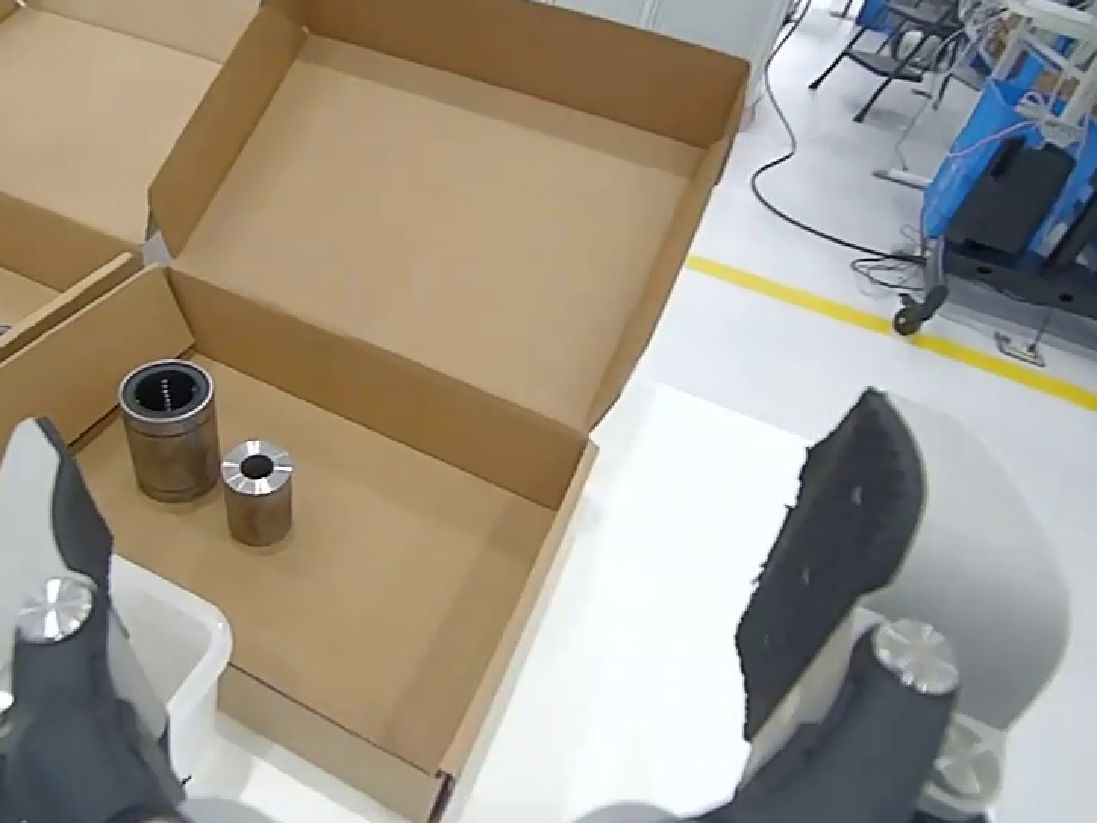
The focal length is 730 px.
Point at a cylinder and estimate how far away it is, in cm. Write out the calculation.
Pixel: (165, 396)
Edges: (163, 361), (175, 502)
Apparent size = √((175 − 163)² + (502 − 361)²) = 142 px
Actual size ≈ 8.2 cm
Distance from the camera = focal length × actual size ÷ apparent size = 730 × 8.2 ÷ 142 = 42.2 cm
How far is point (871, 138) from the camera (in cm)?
254.2
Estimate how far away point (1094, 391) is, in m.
1.566
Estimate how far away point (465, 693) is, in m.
0.366
